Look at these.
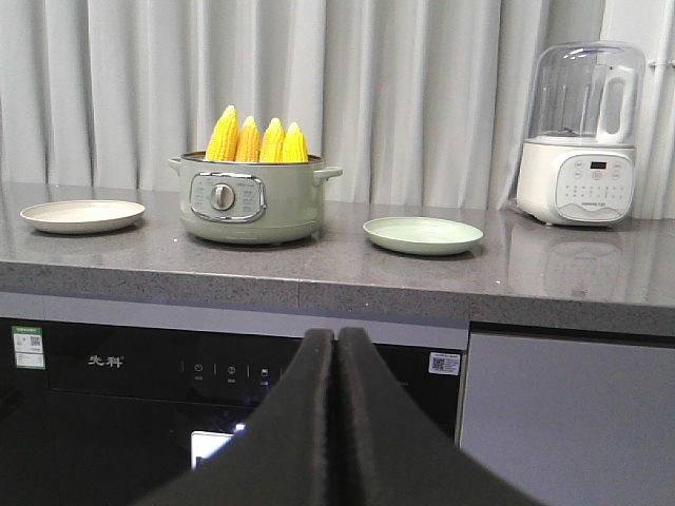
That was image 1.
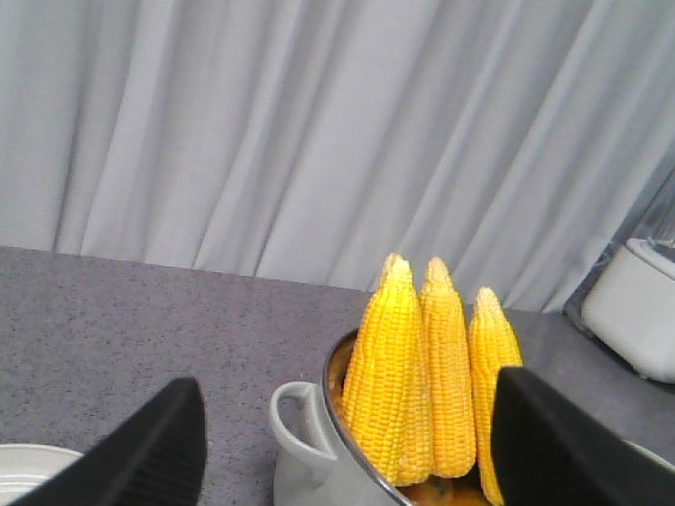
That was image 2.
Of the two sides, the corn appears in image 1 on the left.
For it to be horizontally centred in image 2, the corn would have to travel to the left.
